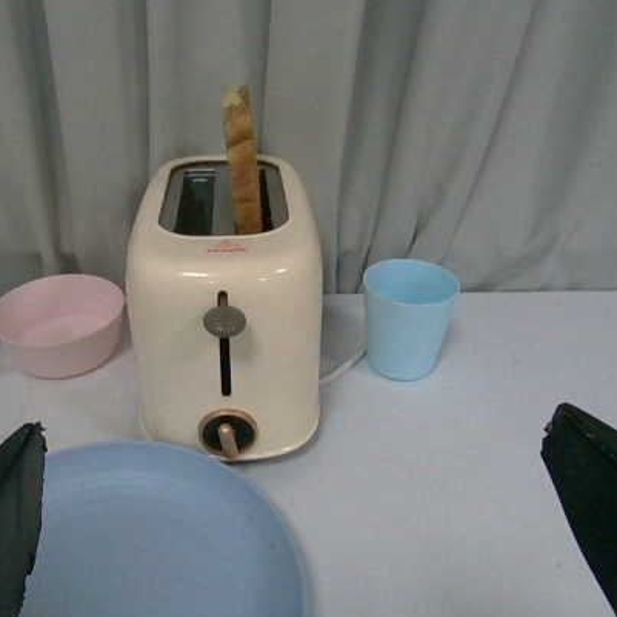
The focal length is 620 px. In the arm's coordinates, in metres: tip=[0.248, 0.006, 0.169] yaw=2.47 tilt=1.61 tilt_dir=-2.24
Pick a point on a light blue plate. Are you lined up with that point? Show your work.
Light blue plate: at (160, 559)
Where the gripper would land, going straight down: below the picture
Gap right in the picture ~ -0.053 m
Gap up in the picture ~ 0.171 m
Picture right, in the arm's axes = (cos(yaw), sin(yaw)) = (cos(2.47), sin(2.47)) = (-0.783, 0.622)
Picture up, in the arm's axes = (-sin(yaw), cos(yaw)) = (-0.622, -0.783)
Move = gap right * picture right + gap up * picture up = -0.053 * (-0.783, 0.622) + 0.171 * (-0.622, -0.783) = (-0.065, -0.167) m
Goal = tip + move = (0.248, 0.006) + (-0.065, -0.167) = (0.183, -0.161) m
Length of the move = sqrt((-0.065)**2 + (-0.167)**2) = 0.179 m
Lined up (within 0.02 m)? 0.179 >= 0.02, so no
